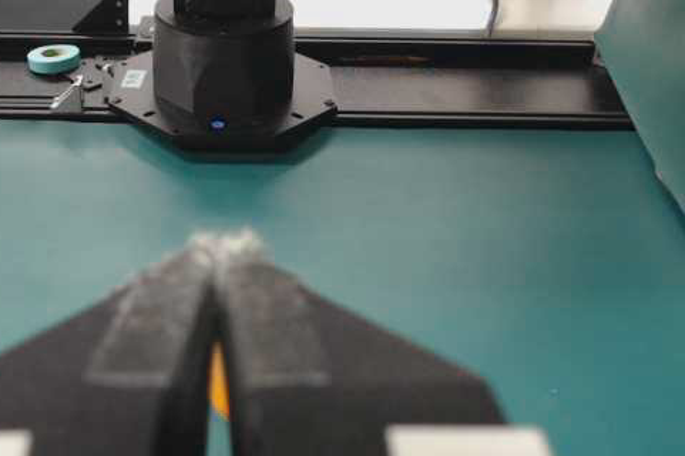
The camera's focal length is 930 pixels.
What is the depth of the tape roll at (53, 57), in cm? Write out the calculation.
Physical size ≈ 5.1 cm
Edges: (26, 60), (80, 60)
Size in the image = 80 - 26 = 54 px
Distance from the camera = focal length · physical size / size in the image = 930 · 5.1 / 54 = 87.8 cm
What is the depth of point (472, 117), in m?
0.823
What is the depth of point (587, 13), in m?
1.024
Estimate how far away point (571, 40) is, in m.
0.954
